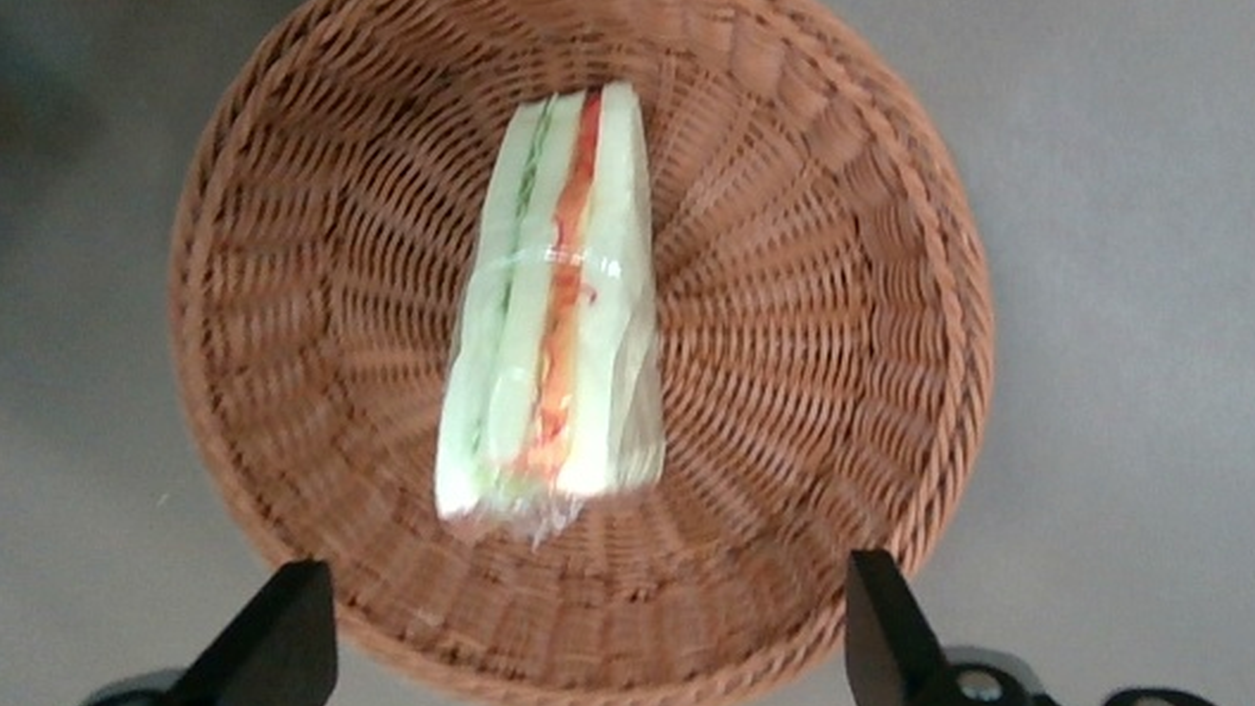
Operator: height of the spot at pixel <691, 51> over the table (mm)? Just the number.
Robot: 19
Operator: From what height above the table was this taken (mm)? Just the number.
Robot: 360
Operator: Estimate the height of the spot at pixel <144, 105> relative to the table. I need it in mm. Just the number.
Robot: 0
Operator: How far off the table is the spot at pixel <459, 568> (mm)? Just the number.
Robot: 20
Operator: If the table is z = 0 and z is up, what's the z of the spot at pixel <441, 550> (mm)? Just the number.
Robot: 18
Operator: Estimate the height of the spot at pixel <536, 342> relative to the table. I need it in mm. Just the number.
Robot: 104
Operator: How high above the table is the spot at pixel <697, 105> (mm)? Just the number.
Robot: 15
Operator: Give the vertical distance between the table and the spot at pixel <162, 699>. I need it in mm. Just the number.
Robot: 277
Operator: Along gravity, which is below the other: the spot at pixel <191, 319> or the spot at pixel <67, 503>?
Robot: spot at pixel <67, 503>
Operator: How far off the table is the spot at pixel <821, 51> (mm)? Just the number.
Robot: 59
